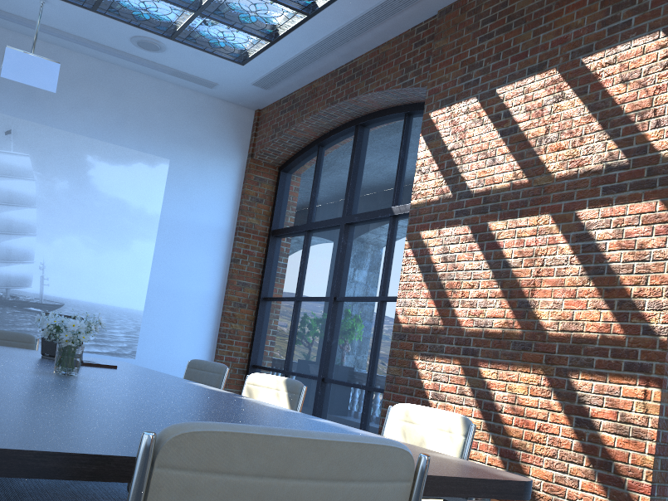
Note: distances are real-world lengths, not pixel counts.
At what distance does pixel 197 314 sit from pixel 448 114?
14.4 ft

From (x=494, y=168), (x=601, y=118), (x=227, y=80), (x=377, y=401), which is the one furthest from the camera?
(x=227, y=80)

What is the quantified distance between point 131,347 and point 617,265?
593 cm

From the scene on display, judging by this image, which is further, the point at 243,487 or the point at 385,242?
the point at 385,242

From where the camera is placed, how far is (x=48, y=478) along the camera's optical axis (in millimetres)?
1322

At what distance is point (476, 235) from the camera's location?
5084 mm

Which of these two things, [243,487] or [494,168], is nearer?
[243,487]

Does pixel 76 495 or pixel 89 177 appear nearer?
pixel 76 495

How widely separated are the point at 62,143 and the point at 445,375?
17.3ft

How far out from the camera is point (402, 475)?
1.35 m

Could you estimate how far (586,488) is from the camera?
385cm

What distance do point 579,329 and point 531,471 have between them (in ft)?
2.88

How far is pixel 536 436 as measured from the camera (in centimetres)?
422

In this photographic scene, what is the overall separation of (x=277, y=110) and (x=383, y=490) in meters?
7.76

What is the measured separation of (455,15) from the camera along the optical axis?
588 cm

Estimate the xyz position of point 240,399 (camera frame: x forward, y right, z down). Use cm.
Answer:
(343, -44, 70)

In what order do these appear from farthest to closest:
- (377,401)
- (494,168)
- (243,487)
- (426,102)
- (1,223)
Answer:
(1,223), (377,401), (426,102), (494,168), (243,487)

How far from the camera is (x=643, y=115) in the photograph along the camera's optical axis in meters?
4.07

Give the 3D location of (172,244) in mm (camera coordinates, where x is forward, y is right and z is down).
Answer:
(8693, -1899, -69)

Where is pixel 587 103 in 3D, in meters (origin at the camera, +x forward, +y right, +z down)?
(4.45, 1.53, -0.88)

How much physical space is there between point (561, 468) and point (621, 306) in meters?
0.96

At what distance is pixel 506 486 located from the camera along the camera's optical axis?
6.11ft

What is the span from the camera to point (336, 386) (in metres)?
7.21
